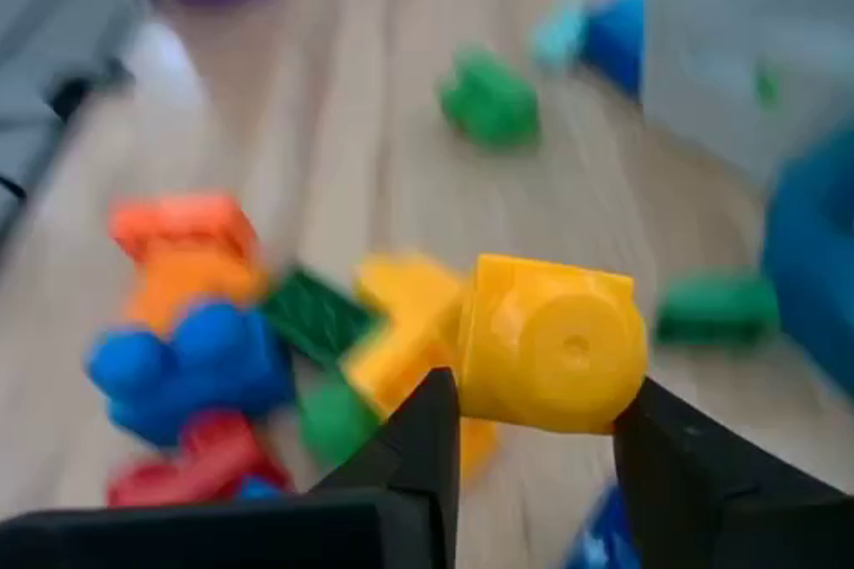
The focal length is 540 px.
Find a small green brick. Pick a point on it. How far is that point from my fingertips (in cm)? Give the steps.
Where the fingertips would meet: pixel (539, 394), depth ≈ 10.9 cm
Small green brick: pixel (317, 317), depth ≈ 24.8 cm
Ahead = object depth - fingertip depth = 24.8 - 10.9 = 13.9 cm
Right of the fingertips ≈ -8.8 cm
Down from the fingertips ≈ -1.1 cm
Total distance = √(ahead² + right² + down²) = √(13.9² + (-8.8)² + (-1.1)²) = 16.5 cm
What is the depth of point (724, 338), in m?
0.24
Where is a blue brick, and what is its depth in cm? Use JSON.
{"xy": [220, 365], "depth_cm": 21.1}
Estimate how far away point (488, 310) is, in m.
0.09
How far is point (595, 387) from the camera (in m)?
0.09
